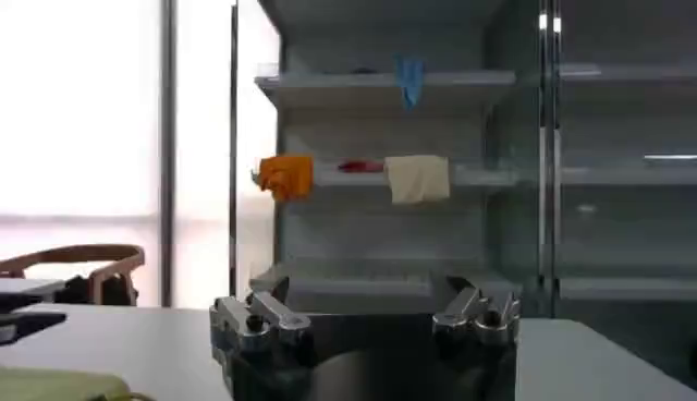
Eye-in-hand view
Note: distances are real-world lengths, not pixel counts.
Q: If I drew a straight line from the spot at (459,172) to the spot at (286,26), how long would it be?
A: 1.01 m
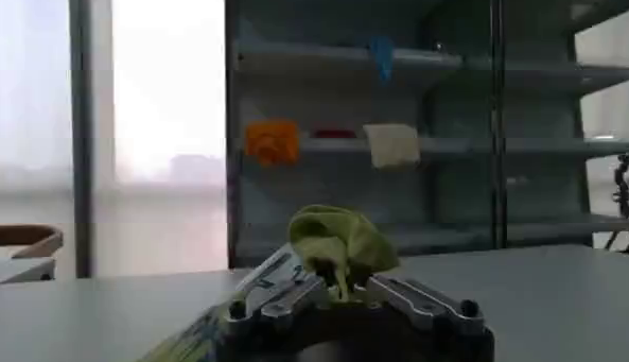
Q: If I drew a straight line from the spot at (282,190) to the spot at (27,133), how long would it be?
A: 1.19 m
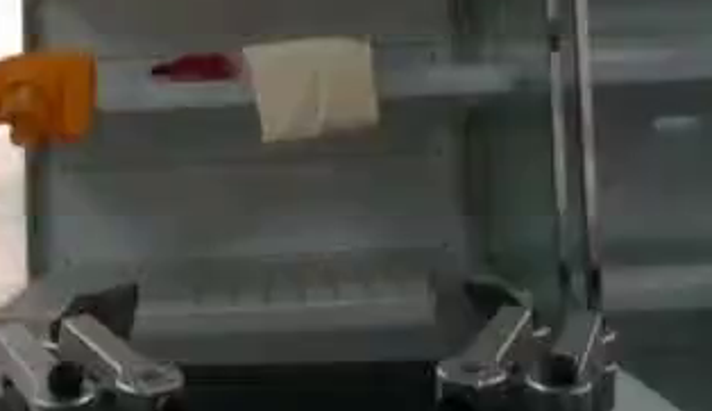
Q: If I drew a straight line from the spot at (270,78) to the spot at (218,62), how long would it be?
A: 0.16 m
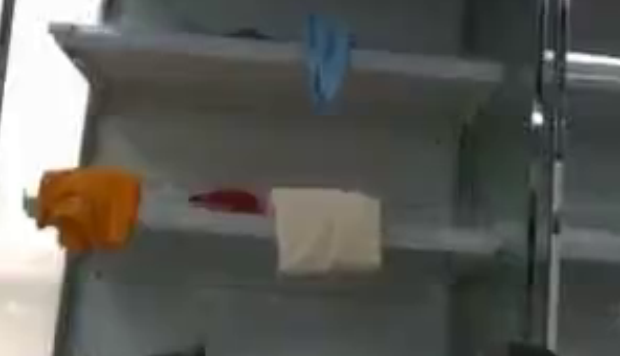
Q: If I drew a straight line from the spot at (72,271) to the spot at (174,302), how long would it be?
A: 0.25 m
